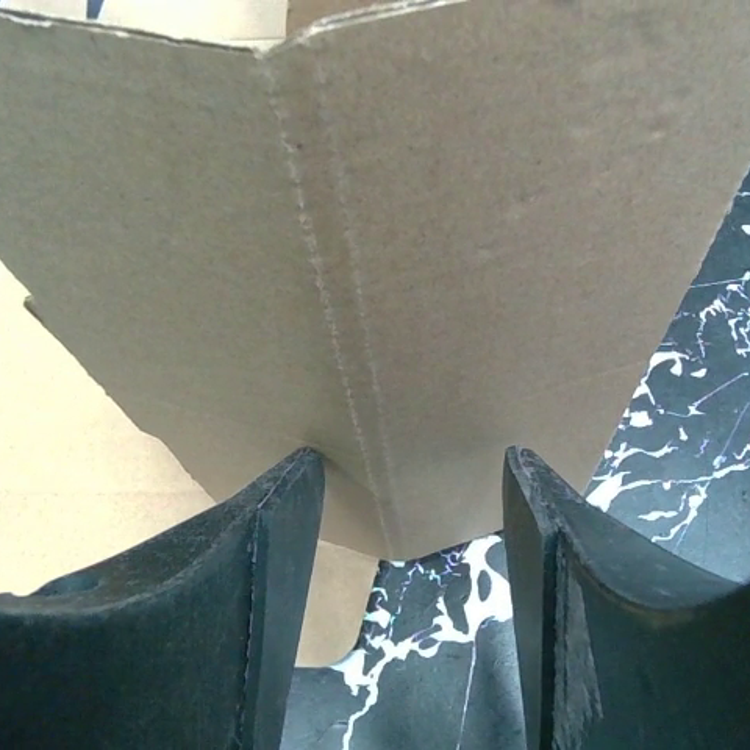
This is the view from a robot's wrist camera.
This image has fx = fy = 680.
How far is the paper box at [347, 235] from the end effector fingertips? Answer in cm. I'd put it at 7.1 centimetres.
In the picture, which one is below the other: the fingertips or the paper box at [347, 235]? The fingertips appear below the paper box at [347, 235] in the picture.
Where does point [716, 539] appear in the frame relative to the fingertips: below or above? In the frame, point [716, 539] is below the fingertips.
